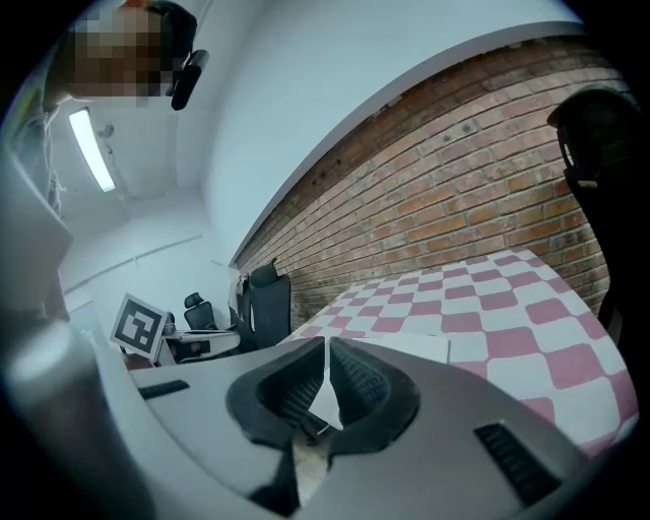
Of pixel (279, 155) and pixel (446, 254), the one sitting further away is pixel (279, 155).
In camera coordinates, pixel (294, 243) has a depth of 1.131 m.
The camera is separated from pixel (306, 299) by 1.280 m.
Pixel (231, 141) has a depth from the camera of 1.050 m.
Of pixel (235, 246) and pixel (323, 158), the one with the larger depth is pixel (235, 246).
